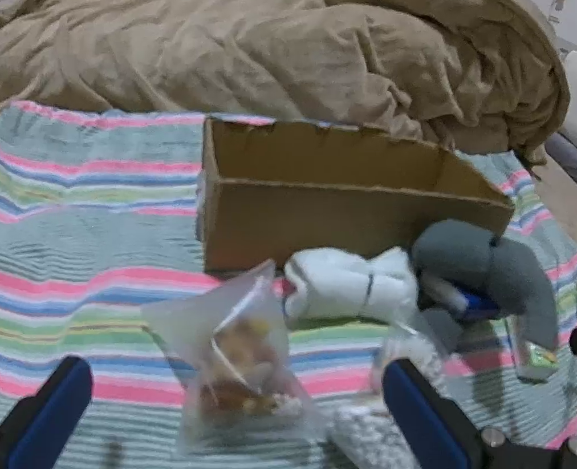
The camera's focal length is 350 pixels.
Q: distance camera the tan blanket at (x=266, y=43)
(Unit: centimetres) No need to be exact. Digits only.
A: 43
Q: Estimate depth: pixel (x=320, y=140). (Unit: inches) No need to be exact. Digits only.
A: 12
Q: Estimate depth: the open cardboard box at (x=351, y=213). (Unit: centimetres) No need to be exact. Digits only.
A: 22
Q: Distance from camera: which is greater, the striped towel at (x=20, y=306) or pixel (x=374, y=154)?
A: pixel (x=374, y=154)
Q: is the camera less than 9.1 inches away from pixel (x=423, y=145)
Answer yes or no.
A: no
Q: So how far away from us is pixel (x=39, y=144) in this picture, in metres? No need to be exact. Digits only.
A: 0.31
